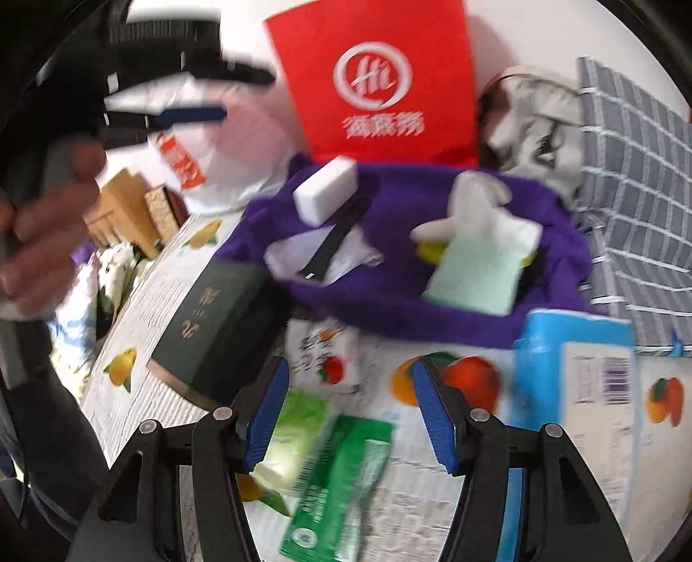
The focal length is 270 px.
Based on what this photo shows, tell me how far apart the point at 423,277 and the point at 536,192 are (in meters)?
0.174

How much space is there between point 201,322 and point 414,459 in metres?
0.183

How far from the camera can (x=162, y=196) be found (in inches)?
24.15

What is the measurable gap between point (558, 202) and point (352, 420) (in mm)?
284

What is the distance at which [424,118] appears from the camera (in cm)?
24.9

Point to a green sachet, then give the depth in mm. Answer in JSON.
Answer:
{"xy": [341, 484], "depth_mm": 145}

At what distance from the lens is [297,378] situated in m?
0.207

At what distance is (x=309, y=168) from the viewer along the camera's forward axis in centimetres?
34.7

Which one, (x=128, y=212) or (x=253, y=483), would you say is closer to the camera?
(x=253, y=483)

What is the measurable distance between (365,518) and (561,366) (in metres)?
0.155

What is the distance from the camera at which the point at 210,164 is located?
0.953 feet

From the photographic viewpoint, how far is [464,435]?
6.8cm

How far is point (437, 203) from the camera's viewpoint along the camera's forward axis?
29.0 centimetres

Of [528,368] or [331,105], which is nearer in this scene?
[528,368]

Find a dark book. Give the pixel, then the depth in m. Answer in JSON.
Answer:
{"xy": [212, 328], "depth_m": 0.175}

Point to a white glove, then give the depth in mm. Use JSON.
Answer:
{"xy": [484, 216], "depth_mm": 183}

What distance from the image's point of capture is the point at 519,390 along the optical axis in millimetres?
141

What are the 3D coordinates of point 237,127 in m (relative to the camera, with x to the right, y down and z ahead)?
(-0.150, -0.220, 0.279)

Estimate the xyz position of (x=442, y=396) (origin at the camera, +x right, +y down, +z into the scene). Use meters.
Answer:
(0.032, 0.036, 0.085)

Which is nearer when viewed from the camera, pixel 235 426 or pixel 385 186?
pixel 235 426
